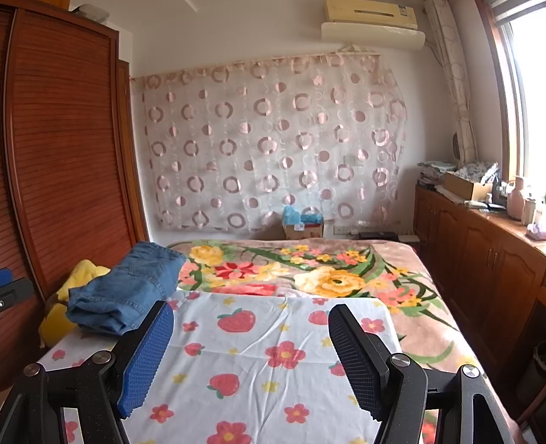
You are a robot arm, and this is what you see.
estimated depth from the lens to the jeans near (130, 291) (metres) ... 0.5
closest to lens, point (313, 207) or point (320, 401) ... point (320, 401)
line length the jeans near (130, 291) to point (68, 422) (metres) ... 0.3
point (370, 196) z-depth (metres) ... 2.1
